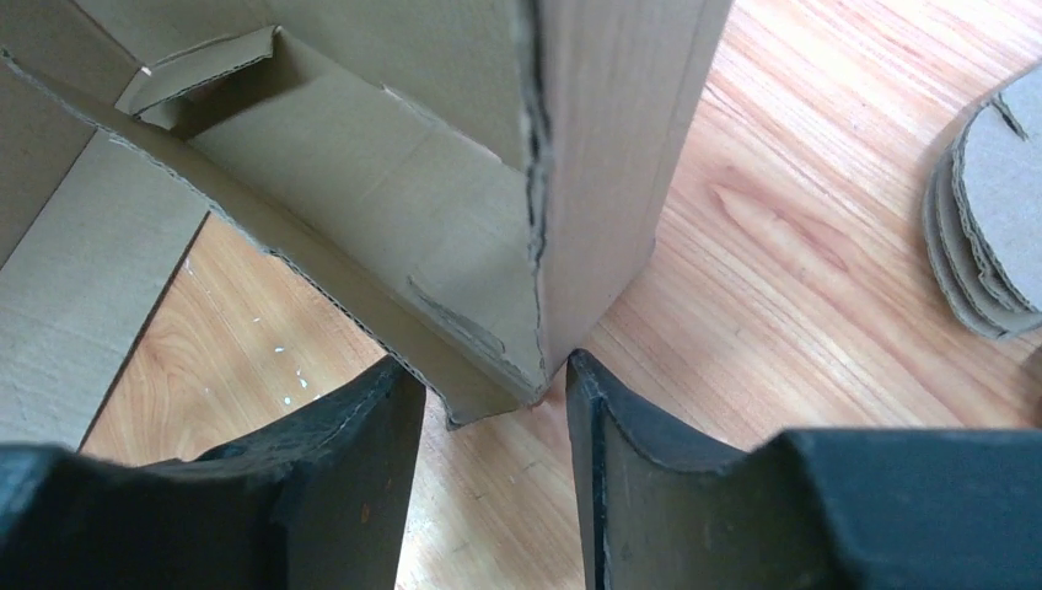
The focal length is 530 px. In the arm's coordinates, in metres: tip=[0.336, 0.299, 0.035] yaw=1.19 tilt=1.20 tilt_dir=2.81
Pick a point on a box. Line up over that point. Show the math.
Box: pixel (431, 141)
Where the gripper would land: (505, 367)
Error right in the picture ≈ -0.026 m
Error up in the picture ≈ 0.083 m
Picture right, in the arm's axes = (cos(yaw), sin(yaw)) = (cos(1.19), sin(1.19)) = (0.372, 0.928)
Picture up, in the arm's axes = (-sin(yaw), cos(yaw)) = (-0.928, 0.372)
Move = error right × picture right + error up × picture up = -0.026 × (0.372, 0.928) + 0.083 × (-0.928, 0.372) = (-0.087, 0.007) m
New position = tip + move = (0.336, 0.299) + (-0.087, 0.007) = (0.249, 0.306) m
Length of the move = √((-0.087)² + 0.007²) = 0.087 m
Already lined up (within 0.02 m)? 0.087 ≥ 0.02, so no
